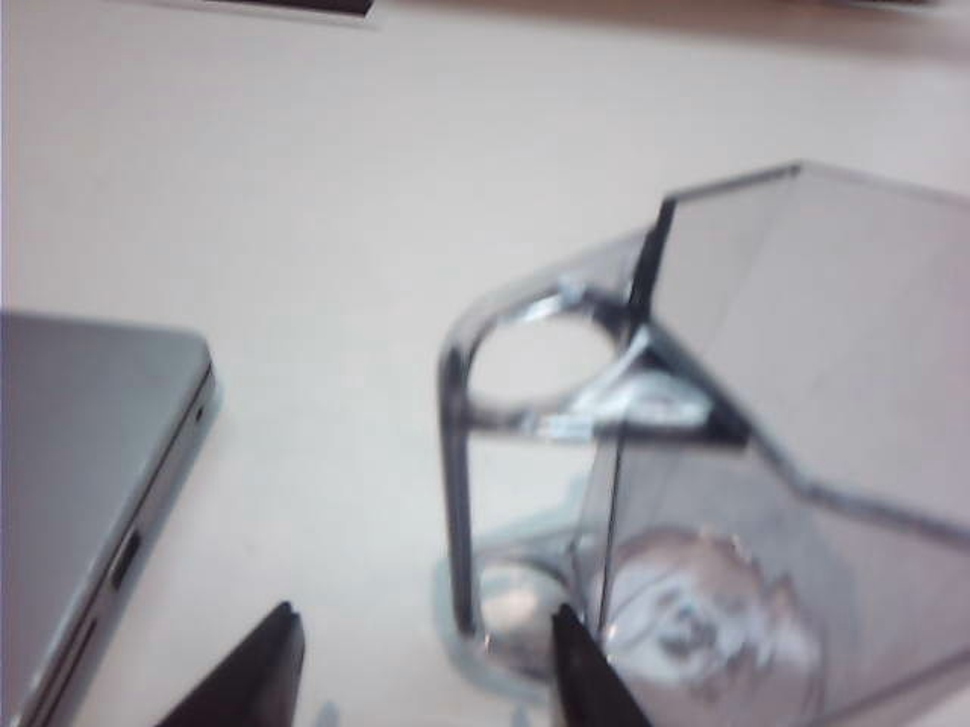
I need to know whether the laptop is less than 60 mm from the hand's fingertips. no
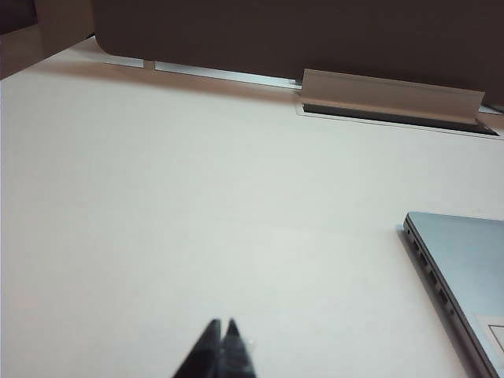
I need to know whether the laptop is less than 200 mm from the hand's fingertips. no
